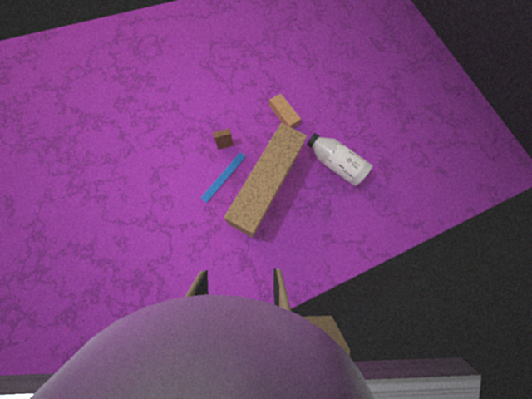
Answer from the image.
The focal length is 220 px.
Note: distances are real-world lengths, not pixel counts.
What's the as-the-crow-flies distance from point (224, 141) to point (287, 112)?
About 159 millimeters
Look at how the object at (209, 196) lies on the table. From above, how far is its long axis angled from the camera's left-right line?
About 54°
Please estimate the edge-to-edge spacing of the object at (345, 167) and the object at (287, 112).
About 48 millimeters
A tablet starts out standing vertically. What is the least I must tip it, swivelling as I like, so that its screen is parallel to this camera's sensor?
About 75°
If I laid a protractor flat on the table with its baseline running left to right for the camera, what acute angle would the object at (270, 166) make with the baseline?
About 62°
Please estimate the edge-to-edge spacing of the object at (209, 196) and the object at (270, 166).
About 43 millimeters
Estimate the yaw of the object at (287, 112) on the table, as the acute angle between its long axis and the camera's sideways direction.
About 56°
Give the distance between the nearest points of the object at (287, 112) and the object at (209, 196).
About 118 millimeters
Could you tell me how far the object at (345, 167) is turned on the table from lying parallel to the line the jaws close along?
About 39°
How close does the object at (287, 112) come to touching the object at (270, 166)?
About 44 millimeters
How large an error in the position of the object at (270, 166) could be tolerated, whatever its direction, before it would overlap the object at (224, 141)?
About 81 millimeters
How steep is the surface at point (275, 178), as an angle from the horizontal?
About 0°
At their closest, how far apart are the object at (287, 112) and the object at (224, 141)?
About 123 millimeters
